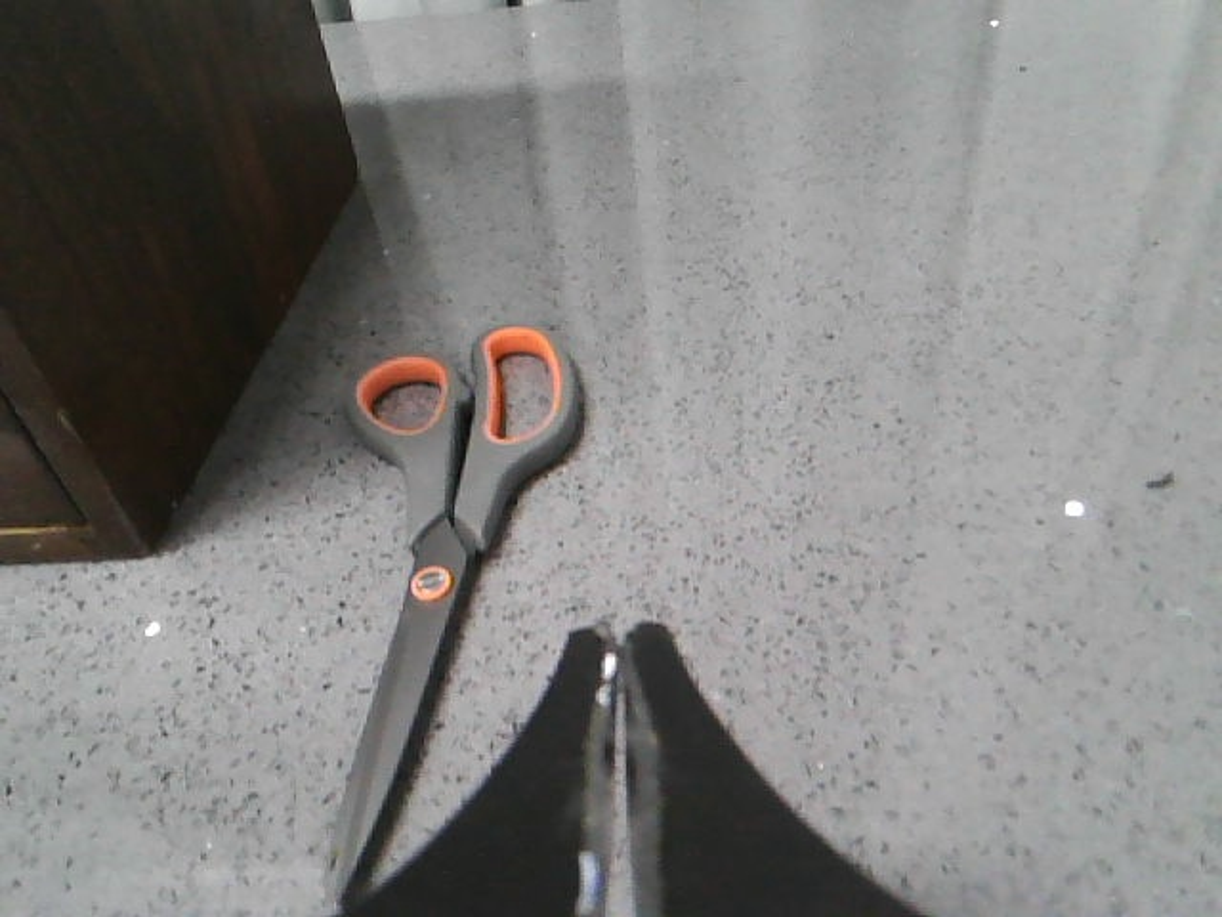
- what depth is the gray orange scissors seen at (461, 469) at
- Approximately 289 mm
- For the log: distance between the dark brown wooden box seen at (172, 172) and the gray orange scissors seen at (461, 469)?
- Approximately 127 mm
